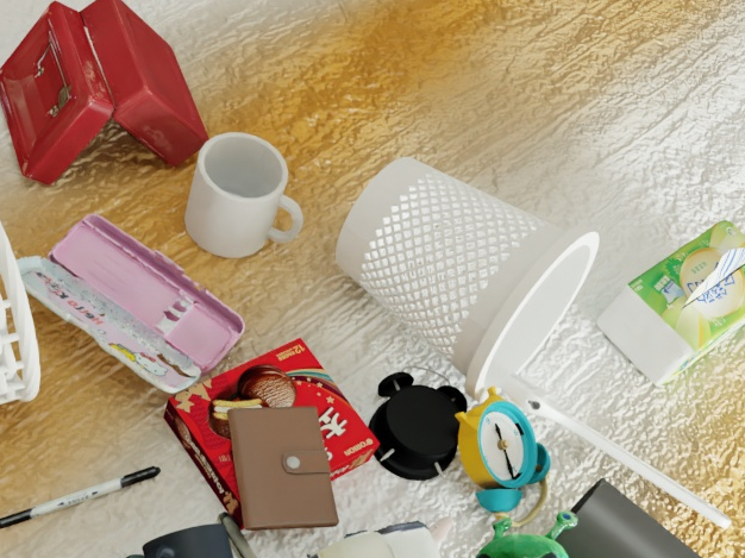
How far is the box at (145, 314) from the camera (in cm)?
104.1
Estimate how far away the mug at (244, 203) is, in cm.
111.7
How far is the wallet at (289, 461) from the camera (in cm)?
97.6
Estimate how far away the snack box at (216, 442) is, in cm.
102.3
